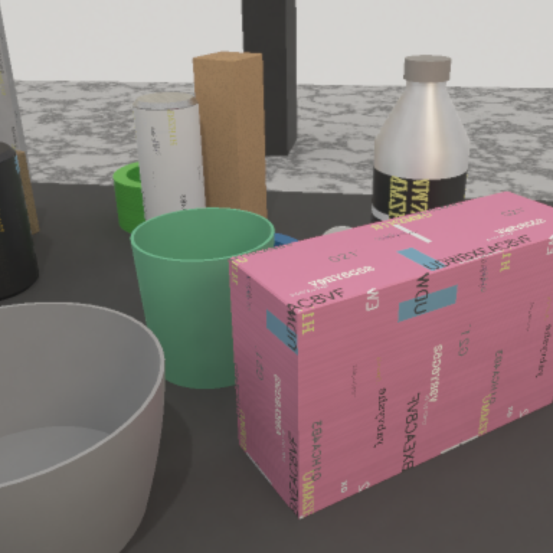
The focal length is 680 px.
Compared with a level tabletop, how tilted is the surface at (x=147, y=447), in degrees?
80
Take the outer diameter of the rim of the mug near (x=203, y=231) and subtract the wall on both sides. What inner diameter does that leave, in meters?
0.08
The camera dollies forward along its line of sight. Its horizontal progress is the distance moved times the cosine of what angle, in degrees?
26
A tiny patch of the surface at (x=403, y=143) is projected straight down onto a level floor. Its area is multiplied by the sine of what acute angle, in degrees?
28
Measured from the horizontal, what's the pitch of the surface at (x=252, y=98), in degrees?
90
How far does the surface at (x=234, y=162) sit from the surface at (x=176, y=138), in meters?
0.06
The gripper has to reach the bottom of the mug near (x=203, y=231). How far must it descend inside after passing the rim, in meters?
0.08
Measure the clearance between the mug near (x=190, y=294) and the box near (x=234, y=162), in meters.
0.15
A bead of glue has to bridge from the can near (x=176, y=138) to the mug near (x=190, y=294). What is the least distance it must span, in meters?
0.12
